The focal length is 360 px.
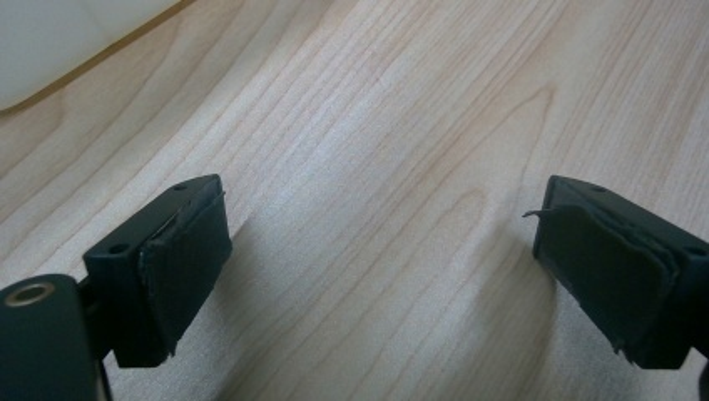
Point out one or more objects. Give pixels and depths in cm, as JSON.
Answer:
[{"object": "tray", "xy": [52, 40], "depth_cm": 11.1}]

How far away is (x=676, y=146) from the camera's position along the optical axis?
0.371 feet

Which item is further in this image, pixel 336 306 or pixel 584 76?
pixel 584 76

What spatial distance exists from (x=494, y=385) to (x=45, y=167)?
0.140m

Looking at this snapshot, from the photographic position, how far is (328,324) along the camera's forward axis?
0.300 feet

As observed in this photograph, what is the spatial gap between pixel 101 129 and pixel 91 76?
0.95 inches

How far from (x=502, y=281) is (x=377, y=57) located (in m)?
0.084

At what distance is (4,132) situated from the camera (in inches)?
4.50

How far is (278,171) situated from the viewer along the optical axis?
10.9 cm

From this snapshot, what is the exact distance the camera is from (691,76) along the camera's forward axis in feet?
0.409

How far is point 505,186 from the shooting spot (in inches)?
4.22

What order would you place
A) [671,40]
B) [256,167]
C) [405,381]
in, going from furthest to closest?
[671,40]
[256,167]
[405,381]

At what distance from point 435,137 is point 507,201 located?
29mm

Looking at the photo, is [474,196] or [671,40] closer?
[474,196]

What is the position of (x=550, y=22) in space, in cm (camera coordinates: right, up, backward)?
(7.4, 6.7, -13.5)

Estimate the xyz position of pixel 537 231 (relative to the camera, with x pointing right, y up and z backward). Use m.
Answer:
(0.049, -0.008, -0.096)

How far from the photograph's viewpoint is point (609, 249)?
0.209 ft

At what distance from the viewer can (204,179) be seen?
8.3 cm
